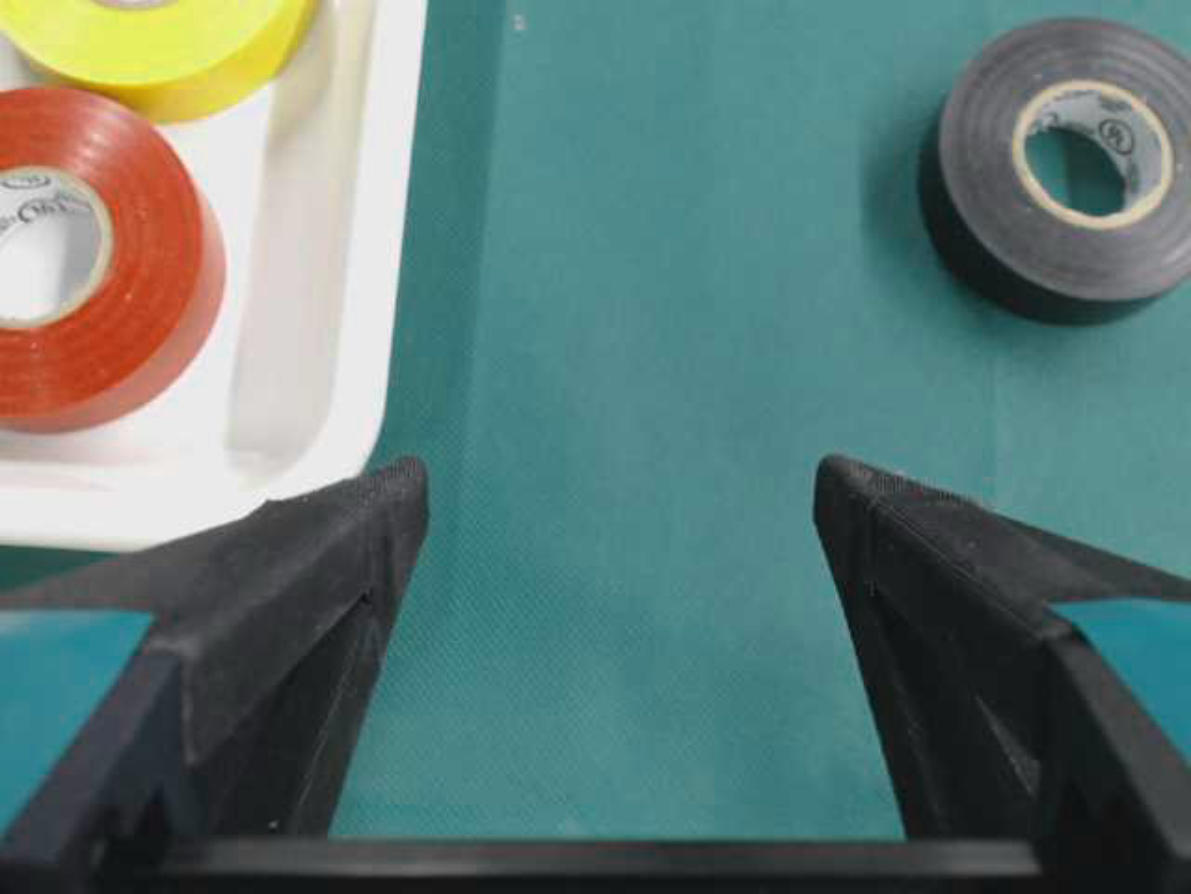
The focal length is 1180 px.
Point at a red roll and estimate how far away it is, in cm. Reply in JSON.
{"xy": [84, 367], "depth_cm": 24.9}
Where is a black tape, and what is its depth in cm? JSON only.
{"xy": [1052, 269], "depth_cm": 26.2}
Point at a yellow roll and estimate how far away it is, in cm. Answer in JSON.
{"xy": [179, 60], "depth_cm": 26.4}
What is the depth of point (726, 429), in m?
0.27
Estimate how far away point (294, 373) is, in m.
0.27
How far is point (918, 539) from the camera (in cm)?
12.6
